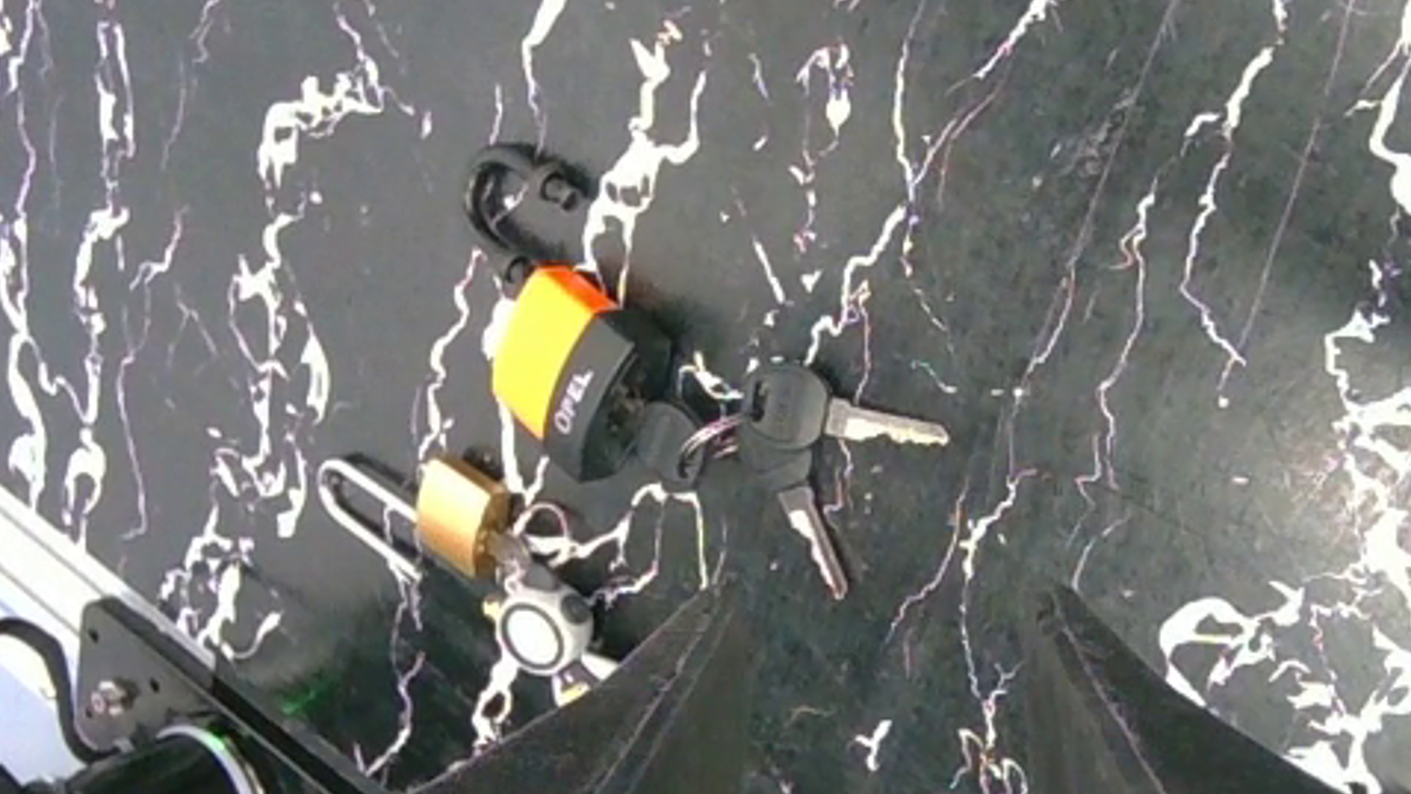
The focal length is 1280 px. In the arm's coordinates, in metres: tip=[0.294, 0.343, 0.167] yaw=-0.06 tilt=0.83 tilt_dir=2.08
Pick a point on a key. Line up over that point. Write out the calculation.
Key: at (798, 408)
Where the gripper would land: (1231, 415)
Gap right in the image ~ -0.106 m
Gap up in the image ~ -0.006 m
Image right, in the arm's axes = (cos(yaw), sin(yaw)) = (cos(-0.06), sin(-0.06)) = (0.998, -0.060)
Image up, in the arm's axes = (-sin(yaw), cos(yaw)) = (0.060, 0.998)
Move = gap right * image right + gap up * image up = -0.106 * (0.998, -0.060) + (-0.006) * (0.060, 0.998) = (-0.106, 0.000) m
Goal = tip + move = (0.294, 0.343) + (-0.106, 0.000) = (0.188, 0.343) m
Length of the move = sqrt((-0.106)**2 + 0.000**2) = 0.106 m
Lined up before the move (within 0.02 m)? 0.106 >= 0.02, so no
